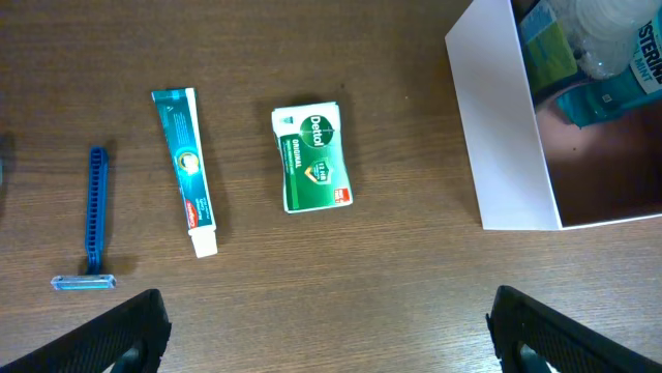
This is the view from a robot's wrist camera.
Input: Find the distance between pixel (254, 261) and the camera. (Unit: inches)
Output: 11.2 in
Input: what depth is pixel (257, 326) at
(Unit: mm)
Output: 278 mm
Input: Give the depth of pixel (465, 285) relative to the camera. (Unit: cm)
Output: 29.9 cm
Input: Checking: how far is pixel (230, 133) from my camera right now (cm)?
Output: 29.6 cm
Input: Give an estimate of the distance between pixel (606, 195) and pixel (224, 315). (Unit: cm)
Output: 37.1 cm
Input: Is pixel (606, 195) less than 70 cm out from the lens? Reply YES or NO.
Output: YES
